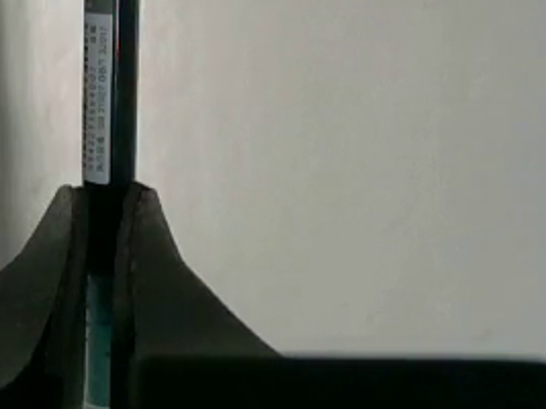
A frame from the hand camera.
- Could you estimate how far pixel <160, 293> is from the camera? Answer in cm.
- approximately 9.5 cm
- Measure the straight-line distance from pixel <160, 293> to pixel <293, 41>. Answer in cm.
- approximately 16.7 cm
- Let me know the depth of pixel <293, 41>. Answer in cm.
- approximately 25.0 cm
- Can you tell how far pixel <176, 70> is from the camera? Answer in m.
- approximately 0.237 m
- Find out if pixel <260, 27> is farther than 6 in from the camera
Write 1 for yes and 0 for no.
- 1
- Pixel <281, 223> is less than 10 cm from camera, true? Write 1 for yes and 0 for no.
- 0
